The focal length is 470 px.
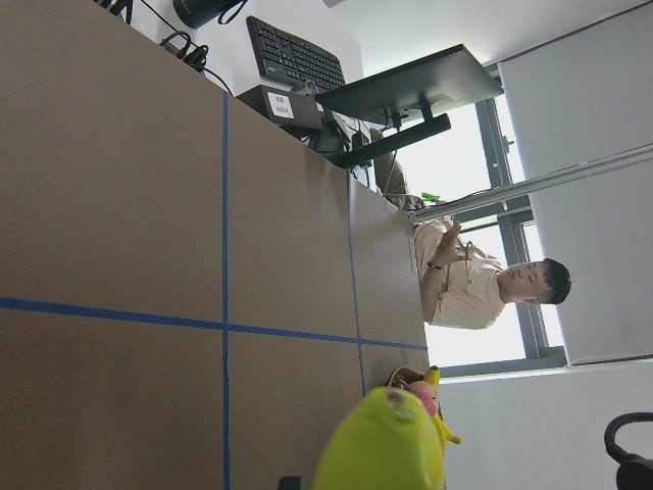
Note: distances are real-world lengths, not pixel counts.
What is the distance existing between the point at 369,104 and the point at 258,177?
406mm

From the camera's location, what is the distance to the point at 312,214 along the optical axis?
952 millimetres

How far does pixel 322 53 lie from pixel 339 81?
3.57 inches

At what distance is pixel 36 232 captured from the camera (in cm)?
48.0

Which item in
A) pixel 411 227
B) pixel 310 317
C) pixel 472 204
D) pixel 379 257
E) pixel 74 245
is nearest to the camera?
pixel 74 245

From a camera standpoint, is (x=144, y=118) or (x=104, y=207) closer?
(x=104, y=207)

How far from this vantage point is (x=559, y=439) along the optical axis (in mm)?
2027

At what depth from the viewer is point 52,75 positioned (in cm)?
53.2

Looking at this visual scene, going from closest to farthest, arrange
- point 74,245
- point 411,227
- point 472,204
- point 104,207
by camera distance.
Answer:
point 74,245 → point 104,207 → point 472,204 → point 411,227

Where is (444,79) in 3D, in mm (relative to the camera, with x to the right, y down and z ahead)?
(257, -367, 1035)

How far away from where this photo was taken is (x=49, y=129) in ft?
1.69

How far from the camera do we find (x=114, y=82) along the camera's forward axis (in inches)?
23.81

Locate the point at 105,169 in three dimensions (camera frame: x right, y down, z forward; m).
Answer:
(-0.263, -0.092, 0.565)

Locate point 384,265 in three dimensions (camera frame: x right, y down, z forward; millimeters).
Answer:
(145, 48, 1191)

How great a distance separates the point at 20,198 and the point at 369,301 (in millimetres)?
752

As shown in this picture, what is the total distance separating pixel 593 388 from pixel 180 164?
6.630 ft

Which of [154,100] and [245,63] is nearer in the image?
[154,100]

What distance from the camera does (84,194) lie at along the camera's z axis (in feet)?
1.75

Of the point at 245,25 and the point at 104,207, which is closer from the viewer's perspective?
the point at 104,207

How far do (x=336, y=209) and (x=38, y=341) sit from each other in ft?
2.22

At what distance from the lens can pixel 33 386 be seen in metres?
0.45

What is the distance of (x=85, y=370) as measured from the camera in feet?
1.61

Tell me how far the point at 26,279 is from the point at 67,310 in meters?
0.05
